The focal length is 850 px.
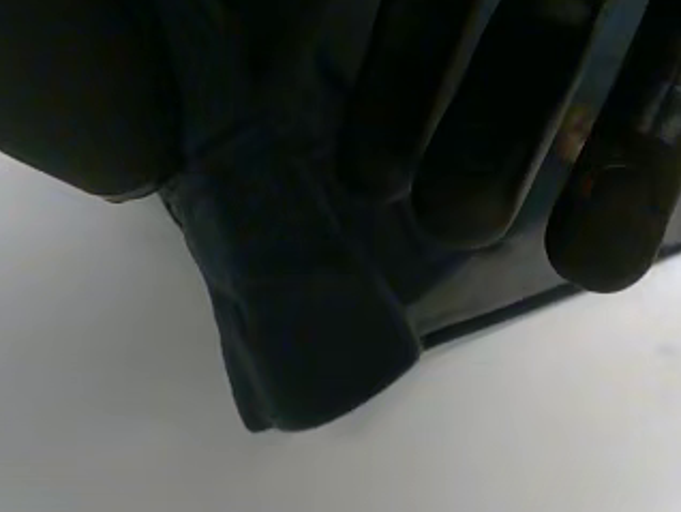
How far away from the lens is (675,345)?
0.242 metres

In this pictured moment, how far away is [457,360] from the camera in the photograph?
0.218m

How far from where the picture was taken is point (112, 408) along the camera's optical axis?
0.187 metres

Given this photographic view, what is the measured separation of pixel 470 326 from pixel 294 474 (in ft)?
0.198

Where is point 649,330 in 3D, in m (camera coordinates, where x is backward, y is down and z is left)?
(-0.240, 0.021, -0.089)

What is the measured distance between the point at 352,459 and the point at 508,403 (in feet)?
0.150

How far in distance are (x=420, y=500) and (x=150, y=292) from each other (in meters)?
0.082

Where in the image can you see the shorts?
(298, 298)

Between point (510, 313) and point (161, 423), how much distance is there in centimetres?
9.6

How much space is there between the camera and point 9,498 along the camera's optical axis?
0.177m

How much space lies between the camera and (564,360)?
0.750 ft

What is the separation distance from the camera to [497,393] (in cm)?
21.9

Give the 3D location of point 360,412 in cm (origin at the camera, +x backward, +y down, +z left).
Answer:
(-20.5, 3.8, -0.5)

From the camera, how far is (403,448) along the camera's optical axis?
0.678 feet

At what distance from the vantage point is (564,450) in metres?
0.222
